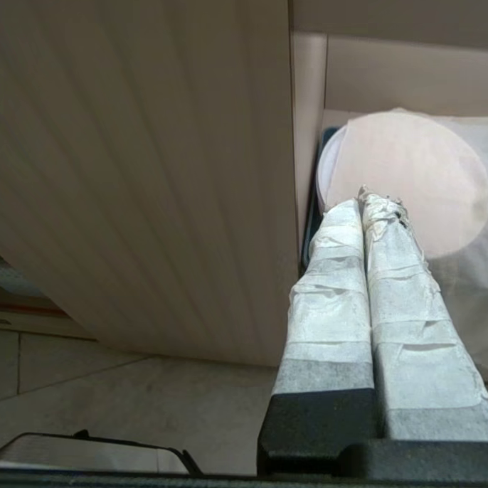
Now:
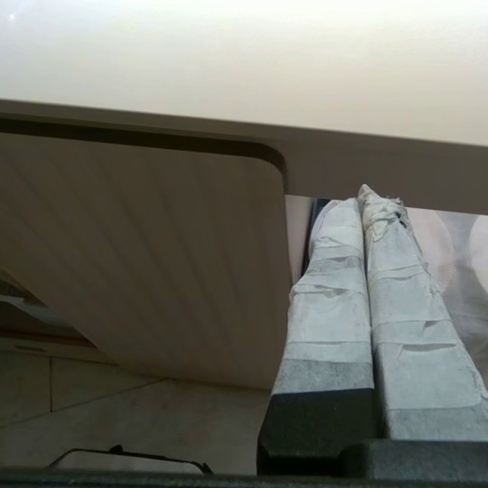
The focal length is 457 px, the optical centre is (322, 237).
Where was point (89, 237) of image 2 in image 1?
[21, 124]
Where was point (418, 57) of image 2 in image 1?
out of view
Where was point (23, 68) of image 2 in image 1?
out of view
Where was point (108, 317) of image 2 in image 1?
[71, 267]
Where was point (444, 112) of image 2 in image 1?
out of view
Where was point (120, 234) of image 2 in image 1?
[61, 113]
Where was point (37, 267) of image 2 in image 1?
out of view
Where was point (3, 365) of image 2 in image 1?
out of view
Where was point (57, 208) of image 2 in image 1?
out of view
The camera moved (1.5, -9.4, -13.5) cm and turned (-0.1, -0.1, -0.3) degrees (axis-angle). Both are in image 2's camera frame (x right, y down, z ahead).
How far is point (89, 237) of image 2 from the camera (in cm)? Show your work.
Same point in image 1: (21, 124)
Lens distortion: small
With the camera's turn undone = (21, 124) rotated by (0.1, 0.1, 0.3) degrees = (23, 122)
Shift in y = 122 - 237 = -115 px
Pixels from centre = 122 - 237 = -115 px
Depth = (focal length * move down - pixels from centre * move ahead) / shift = (457 * (-9.4) - (-115) * (-13.5)) / (-115) = (-4295.8 - 1552.5) / (-115) = -5848.3 / (-115) = 50.9 cm
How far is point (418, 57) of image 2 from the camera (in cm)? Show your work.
Same point in image 1: out of view, so can't triangulate
Estimated depth ≈ 36.9 cm
